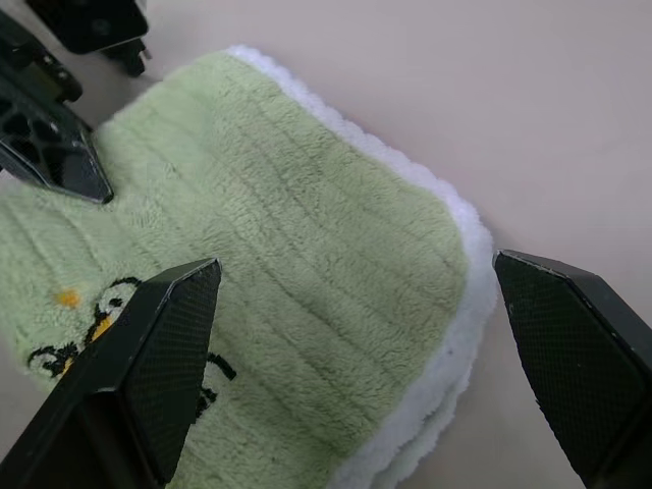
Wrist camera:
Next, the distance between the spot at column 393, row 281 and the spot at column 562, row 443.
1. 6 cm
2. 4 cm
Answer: 1
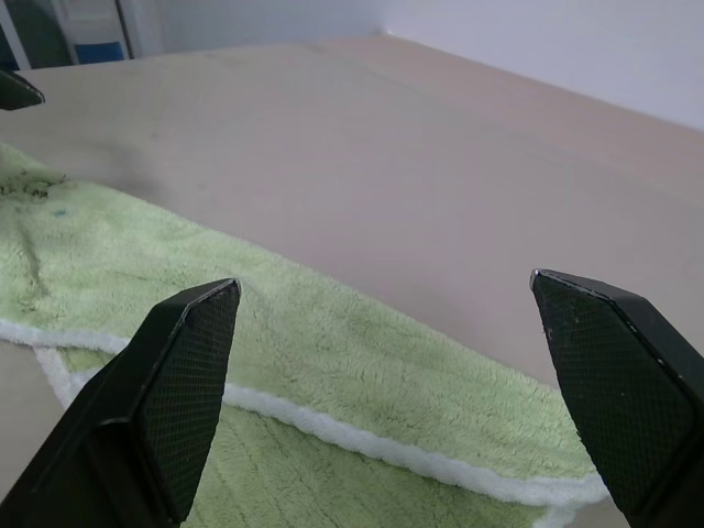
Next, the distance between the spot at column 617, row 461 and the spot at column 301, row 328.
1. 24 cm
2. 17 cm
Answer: 2
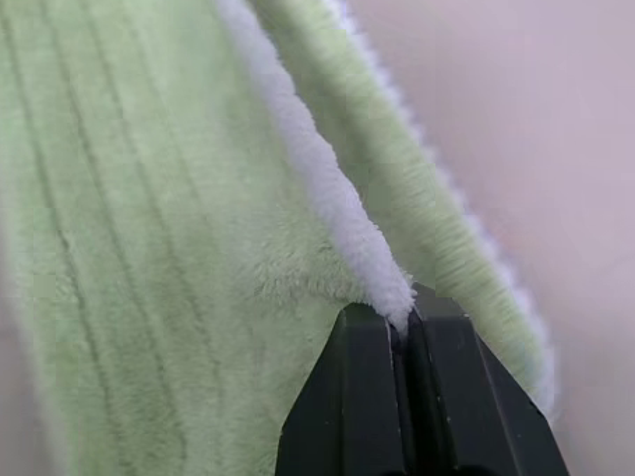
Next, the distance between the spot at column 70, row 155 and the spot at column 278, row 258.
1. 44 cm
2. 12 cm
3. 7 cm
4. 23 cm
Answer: 3
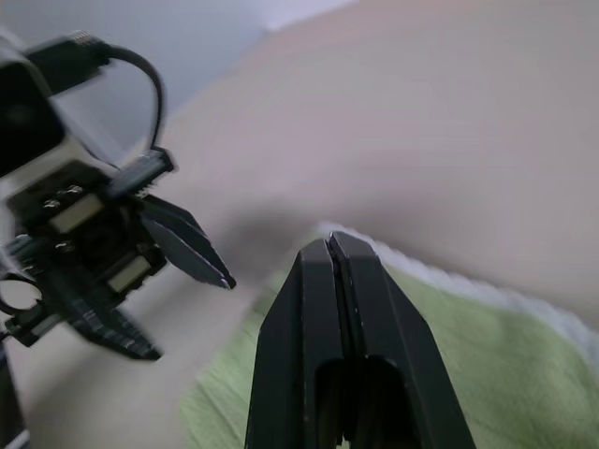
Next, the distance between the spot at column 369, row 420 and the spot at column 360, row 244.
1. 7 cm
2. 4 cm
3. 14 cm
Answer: 2
